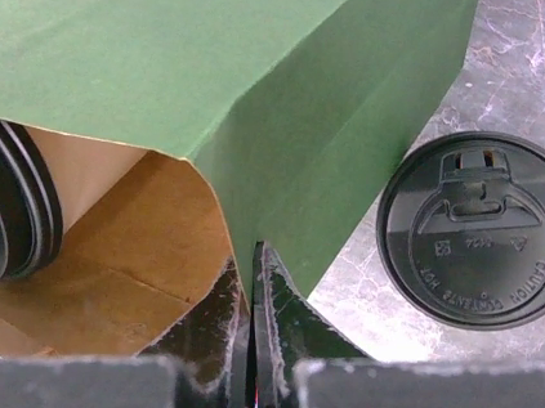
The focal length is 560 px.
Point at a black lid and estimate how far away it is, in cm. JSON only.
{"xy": [481, 216], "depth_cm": 23.7}
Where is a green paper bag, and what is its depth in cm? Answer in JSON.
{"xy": [223, 26], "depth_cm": 13.2}
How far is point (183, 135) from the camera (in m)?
0.103
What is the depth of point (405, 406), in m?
0.032
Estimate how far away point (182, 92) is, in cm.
11.4
